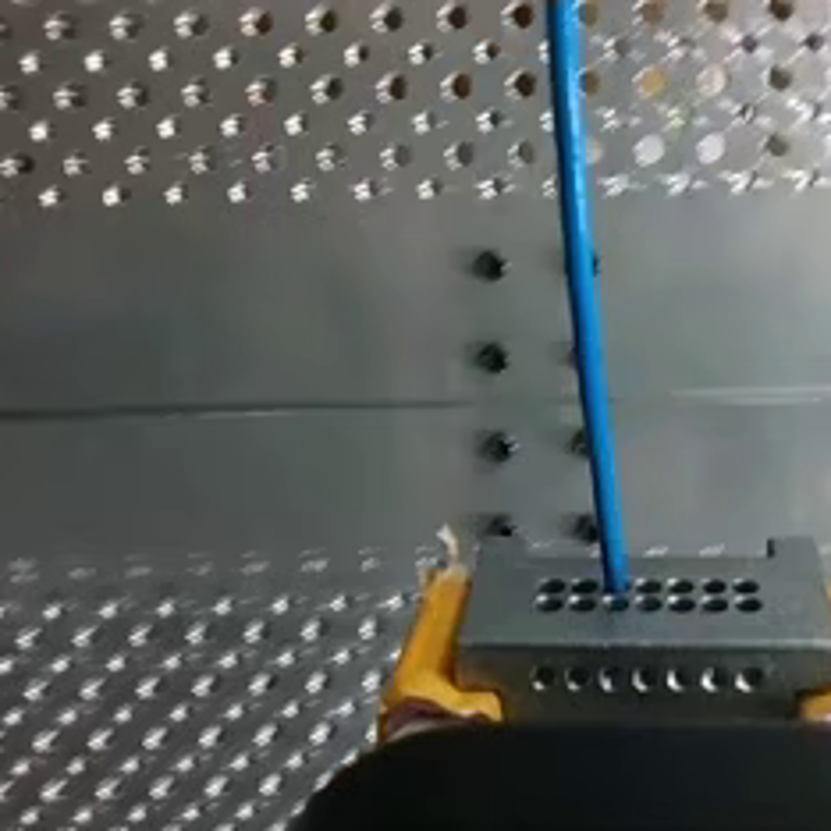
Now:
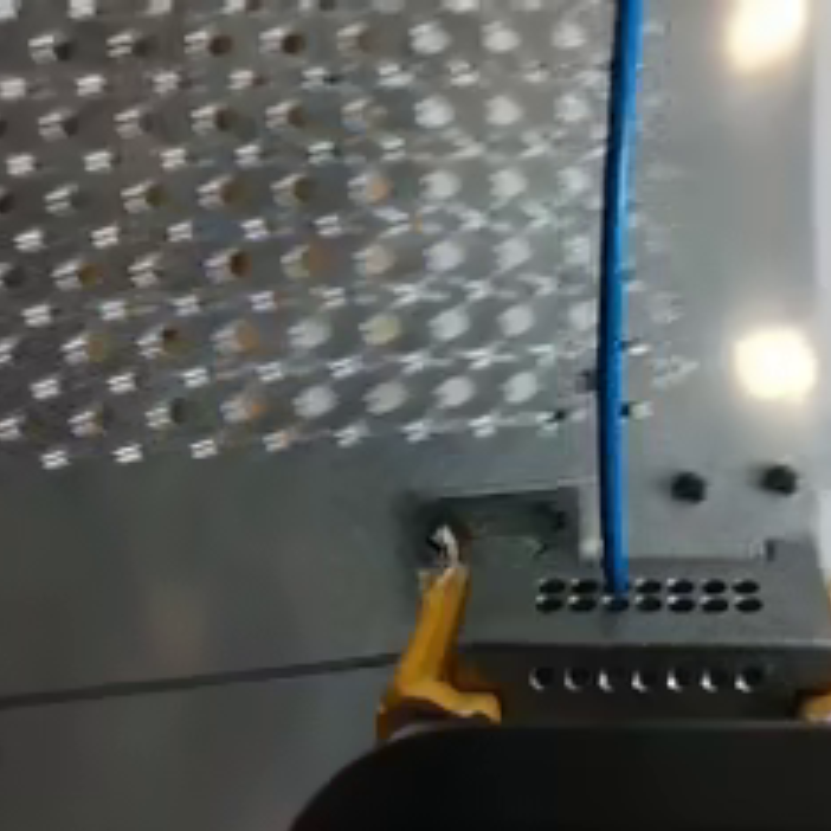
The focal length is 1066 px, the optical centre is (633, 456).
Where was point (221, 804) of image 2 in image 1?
[773, 503]
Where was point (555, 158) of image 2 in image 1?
out of view
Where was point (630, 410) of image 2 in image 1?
out of view
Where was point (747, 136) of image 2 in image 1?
out of view
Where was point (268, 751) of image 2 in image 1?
[816, 460]
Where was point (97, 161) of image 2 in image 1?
out of view
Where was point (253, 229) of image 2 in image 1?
out of view
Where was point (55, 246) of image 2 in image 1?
out of view
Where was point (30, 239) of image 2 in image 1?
out of view
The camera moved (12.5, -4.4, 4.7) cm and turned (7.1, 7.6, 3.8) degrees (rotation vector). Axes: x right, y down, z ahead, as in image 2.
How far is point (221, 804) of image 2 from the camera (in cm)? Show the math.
Match in image 1: (773, 503)
Lens distortion: small
With the camera's turn undone = (773, 503) rotated by (-7.1, -7.6, -3.8) degrees = (639, 631)
Shift in x = 639 - 221 = 418 px
Pixels from centre = 639 - 633 = 6 px
Depth = (focal length × move right - pixels from centre × move ahead) / shift = (1066 × 12.5 - 6 × 4.7) / 418 = (13325 - 28.2) / 418 = 13296.8 / 418 = 31.8 cm
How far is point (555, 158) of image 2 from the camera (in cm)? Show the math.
Match in image 1: out of view, so can't triangulate
Depth ≈ 31.3 cm
